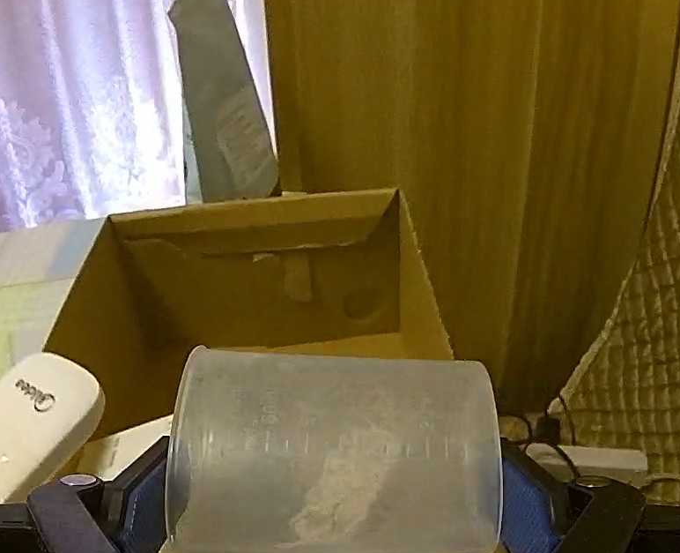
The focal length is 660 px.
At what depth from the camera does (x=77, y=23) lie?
133.2 centimetres

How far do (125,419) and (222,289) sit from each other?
11.9 centimetres

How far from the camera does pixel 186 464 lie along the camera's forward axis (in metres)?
0.117

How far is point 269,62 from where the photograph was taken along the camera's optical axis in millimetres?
650

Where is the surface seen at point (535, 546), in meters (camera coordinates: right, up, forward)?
(0.032, -0.044, 0.099)

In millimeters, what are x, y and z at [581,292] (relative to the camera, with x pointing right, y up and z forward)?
(351, -22, 913)

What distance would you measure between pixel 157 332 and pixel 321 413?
0.405 metres

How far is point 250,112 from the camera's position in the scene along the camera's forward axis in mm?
543

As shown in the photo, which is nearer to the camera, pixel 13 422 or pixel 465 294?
pixel 13 422

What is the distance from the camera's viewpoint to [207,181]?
1.651 feet

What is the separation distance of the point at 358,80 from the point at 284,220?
0.949 ft

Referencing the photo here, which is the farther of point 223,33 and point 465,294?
point 465,294

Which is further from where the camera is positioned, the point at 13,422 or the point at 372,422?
the point at 13,422

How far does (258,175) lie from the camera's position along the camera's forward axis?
0.561 metres

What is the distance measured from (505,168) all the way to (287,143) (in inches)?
10.42

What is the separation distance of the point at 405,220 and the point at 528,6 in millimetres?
382

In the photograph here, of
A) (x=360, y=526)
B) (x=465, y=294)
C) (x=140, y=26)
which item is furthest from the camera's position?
(x=140, y=26)

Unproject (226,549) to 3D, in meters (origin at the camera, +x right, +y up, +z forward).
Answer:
(-0.021, -0.051, 0.115)

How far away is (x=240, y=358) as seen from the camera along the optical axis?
0.441 ft

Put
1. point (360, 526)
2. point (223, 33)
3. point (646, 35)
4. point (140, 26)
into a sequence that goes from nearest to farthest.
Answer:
point (360, 526), point (223, 33), point (646, 35), point (140, 26)

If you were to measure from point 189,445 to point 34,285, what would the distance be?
55.9 cm

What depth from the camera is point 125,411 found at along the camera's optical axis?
436 millimetres

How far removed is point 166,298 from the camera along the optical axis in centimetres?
48.5
